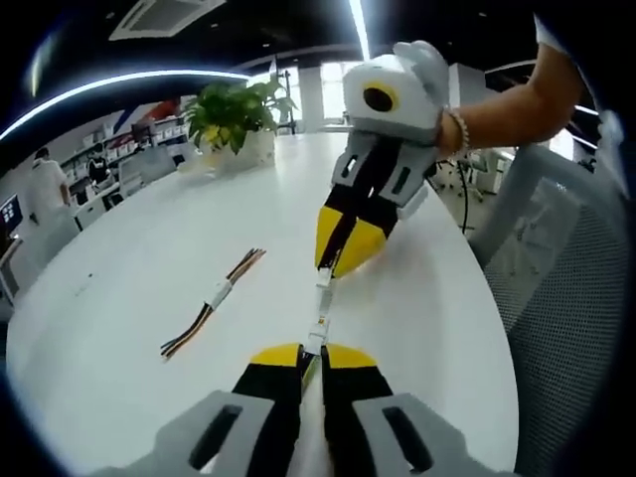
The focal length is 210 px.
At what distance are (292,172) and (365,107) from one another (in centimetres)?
42.1

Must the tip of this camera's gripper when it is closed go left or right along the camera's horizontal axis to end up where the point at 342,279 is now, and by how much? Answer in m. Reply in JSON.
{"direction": "right", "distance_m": 0.027}

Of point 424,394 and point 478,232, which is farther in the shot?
point 478,232

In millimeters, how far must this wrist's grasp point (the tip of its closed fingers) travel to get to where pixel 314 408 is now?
55

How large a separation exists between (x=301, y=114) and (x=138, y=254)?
5.300 m

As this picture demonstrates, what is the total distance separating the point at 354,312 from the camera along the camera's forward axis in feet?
0.542

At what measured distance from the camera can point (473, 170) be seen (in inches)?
90.05

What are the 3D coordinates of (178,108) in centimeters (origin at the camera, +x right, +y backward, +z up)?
(-370.3, -379.1, 369.6)

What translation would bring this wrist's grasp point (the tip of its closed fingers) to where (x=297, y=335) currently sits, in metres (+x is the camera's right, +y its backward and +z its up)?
(-0.012, -0.026, -0.018)

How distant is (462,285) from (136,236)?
1.811 feet

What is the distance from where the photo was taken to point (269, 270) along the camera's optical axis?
0.216m

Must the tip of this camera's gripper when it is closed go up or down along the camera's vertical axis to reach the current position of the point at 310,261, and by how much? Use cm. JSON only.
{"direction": "up", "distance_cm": 3.4}

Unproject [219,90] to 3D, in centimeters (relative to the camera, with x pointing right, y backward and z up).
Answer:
(-31.0, -47.8, 49.6)

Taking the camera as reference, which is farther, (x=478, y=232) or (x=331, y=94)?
(x=331, y=94)

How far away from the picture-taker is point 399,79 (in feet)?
0.318

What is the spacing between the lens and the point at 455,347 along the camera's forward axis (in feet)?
0.402

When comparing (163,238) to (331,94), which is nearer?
(163,238)

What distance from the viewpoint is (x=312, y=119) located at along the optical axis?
4417 mm

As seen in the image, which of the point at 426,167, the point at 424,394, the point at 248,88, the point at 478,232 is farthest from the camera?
the point at 248,88

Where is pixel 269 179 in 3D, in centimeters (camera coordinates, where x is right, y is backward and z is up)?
(-11.7, -50.0, 16.9)

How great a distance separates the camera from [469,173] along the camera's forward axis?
94.88 inches

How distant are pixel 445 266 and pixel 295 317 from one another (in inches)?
6.56

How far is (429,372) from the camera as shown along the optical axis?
11.2 centimetres

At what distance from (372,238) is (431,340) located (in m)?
0.094

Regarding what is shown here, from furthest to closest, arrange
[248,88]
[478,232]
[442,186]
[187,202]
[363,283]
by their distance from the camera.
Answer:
[442,186]
[248,88]
[187,202]
[478,232]
[363,283]

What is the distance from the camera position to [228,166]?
0.600 meters

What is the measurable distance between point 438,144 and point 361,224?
0.104 m
